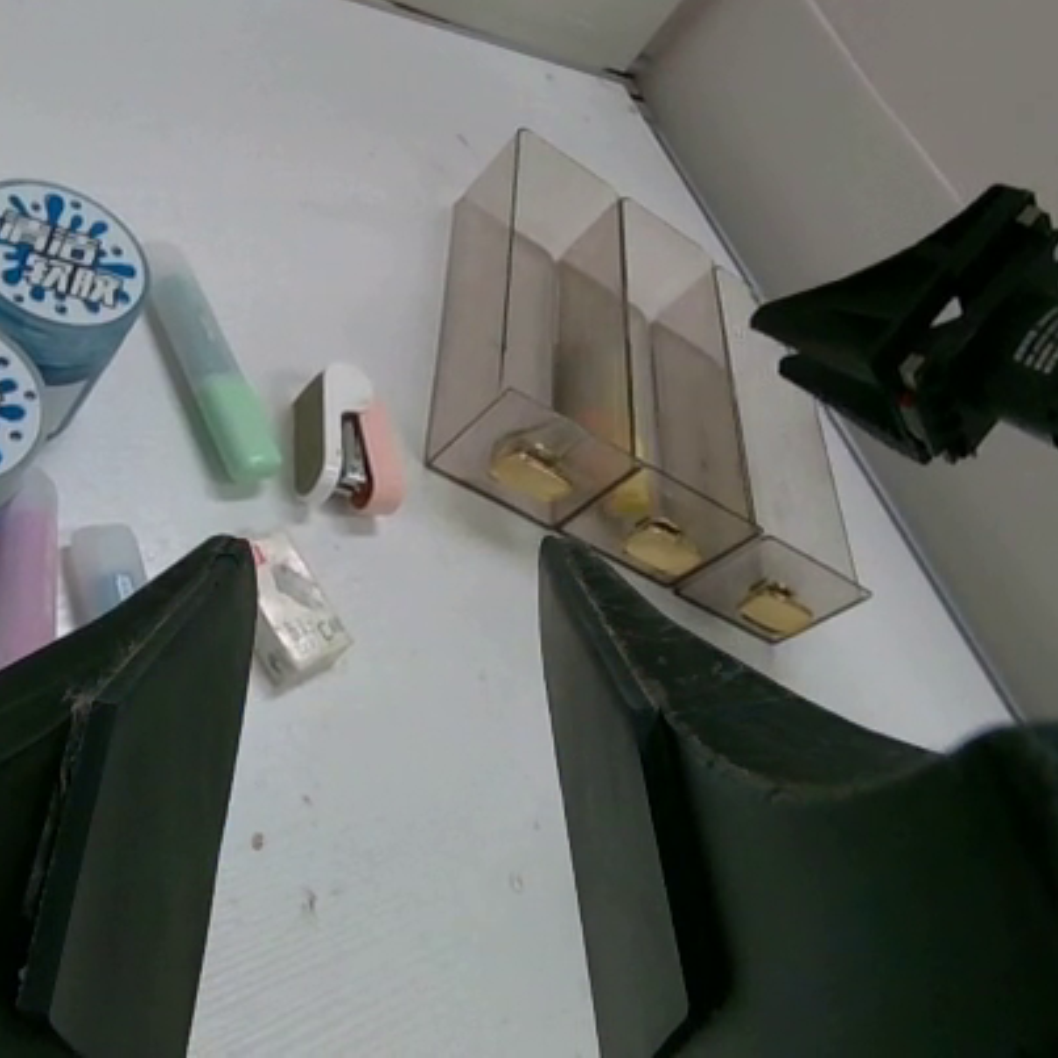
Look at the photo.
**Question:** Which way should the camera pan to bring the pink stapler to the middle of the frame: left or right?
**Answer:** left

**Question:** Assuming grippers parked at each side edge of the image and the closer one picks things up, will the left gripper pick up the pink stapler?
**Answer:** yes

